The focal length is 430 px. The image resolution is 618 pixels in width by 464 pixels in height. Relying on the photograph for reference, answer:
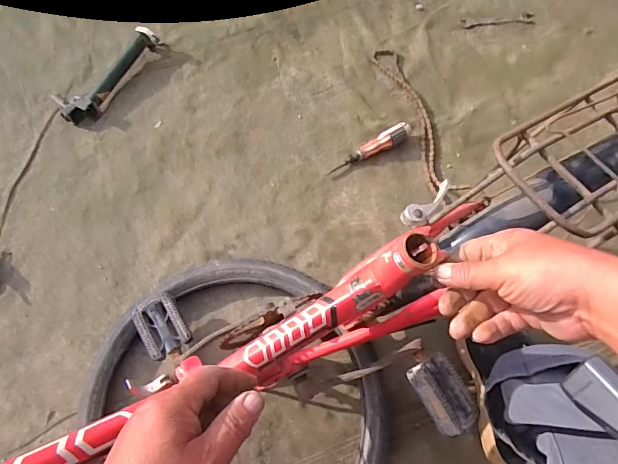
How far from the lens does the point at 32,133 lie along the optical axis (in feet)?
2.787

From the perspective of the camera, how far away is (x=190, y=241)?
771mm

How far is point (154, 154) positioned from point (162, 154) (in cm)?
1.8

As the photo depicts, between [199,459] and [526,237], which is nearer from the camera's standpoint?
[199,459]

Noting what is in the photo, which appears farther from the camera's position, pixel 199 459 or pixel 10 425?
pixel 10 425

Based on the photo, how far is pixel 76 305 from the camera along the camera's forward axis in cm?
72.4

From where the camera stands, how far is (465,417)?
1.776ft

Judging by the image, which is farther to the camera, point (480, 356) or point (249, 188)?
point (249, 188)

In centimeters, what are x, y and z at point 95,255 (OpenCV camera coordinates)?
(-38.7, 4.2, 75.2)

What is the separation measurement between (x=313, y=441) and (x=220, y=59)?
0.775m

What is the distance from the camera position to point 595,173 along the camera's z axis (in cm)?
49.8

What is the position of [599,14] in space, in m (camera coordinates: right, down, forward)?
(0.633, -0.475, 0.971)

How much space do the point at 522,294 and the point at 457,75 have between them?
2.361 feet

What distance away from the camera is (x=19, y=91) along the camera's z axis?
0.873m

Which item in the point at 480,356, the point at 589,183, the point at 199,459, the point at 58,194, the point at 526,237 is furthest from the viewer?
the point at 58,194

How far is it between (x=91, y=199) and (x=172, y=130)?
20.9 cm

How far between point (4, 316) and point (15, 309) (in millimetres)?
20

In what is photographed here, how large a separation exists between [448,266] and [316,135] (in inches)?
21.60

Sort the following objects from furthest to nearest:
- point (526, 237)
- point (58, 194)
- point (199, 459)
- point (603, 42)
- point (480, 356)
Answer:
point (603, 42)
point (58, 194)
point (480, 356)
point (526, 237)
point (199, 459)

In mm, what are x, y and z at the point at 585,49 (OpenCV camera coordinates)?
(582, -384, 937)

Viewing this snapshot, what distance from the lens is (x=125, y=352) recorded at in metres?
0.673

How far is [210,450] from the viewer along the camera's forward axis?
26.7 centimetres

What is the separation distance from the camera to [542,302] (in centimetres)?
31.7
